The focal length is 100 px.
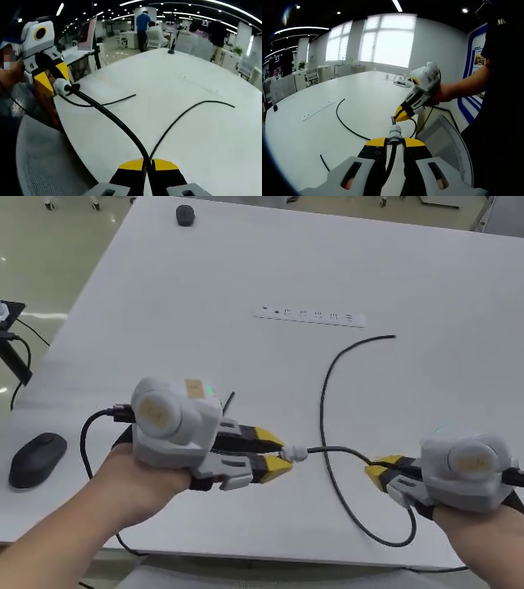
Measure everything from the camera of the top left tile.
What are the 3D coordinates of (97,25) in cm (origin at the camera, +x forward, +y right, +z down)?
(445.9, -191.1, -392.3)

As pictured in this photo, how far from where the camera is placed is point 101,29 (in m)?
4.68

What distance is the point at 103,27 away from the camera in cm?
463.9

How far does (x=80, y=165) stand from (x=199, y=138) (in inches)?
14.36

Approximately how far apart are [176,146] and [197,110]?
7.09 inches

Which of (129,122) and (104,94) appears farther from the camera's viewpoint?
(104,94)

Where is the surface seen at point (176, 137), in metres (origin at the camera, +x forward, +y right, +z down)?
(0.261, 0.128, 0.112)

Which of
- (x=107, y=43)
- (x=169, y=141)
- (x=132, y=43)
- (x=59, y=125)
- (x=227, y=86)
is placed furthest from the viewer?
(x=107, y=43)

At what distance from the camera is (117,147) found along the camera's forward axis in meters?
0.26

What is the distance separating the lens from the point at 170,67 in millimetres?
637

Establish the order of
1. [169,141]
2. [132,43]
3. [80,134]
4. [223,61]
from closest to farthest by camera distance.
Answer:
[169,141] < [80,134] < [223,61] < [132,43]

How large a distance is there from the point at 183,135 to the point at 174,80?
32.5 cm

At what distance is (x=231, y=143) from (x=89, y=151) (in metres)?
0.45

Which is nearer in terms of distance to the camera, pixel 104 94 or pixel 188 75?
pixel 104 94

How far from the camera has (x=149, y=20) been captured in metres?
2.54

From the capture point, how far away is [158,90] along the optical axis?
0.44 meters

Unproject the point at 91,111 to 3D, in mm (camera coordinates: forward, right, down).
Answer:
(380, -153, 49)

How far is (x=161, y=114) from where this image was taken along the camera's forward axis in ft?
1.10

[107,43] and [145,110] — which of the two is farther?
[107,43]

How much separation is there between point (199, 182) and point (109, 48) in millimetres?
5034

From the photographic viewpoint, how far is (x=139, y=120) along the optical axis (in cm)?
32.6

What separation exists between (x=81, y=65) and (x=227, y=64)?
12.365ft

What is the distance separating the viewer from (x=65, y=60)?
0.57 meters
